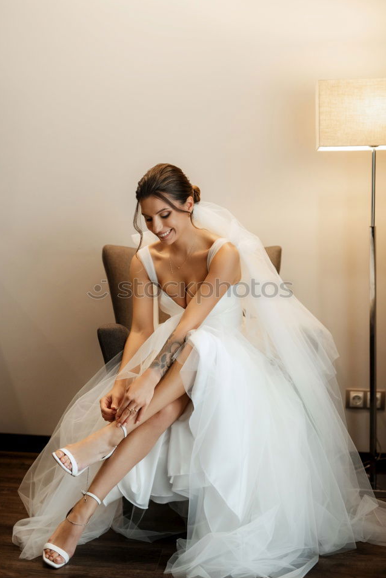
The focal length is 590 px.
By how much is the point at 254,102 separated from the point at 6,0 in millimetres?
1302

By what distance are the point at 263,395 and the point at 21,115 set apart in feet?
6.15

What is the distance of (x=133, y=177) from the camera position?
289 centimetres

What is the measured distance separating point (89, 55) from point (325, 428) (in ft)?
6.63

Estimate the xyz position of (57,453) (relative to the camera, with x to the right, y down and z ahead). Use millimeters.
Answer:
(-416, 505, 1817)

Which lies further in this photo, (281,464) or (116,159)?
(116,159)

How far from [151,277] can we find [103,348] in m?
0.34

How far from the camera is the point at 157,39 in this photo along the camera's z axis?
9.15 ft

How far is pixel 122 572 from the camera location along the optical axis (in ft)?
6.03

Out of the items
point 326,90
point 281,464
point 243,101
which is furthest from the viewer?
point 243,101

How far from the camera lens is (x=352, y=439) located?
2.86m

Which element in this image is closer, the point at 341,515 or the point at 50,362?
the point at 341,515

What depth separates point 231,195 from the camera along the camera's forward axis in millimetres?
2821

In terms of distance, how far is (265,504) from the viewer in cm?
188

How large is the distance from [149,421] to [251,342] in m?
0.54

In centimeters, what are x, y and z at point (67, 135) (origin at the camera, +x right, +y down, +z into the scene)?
(-61, -75, 290)

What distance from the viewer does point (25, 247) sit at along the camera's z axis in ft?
9.86

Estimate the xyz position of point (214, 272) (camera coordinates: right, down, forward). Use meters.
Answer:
(0.08, -0.06, 2.20)

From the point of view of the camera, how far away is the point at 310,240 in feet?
9.19

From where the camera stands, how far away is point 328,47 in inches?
106

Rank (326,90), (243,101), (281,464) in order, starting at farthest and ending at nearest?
(243,101) → (326,90) → (281,464)

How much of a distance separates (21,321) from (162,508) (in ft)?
4.42

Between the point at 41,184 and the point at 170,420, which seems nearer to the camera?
the point at 170,420
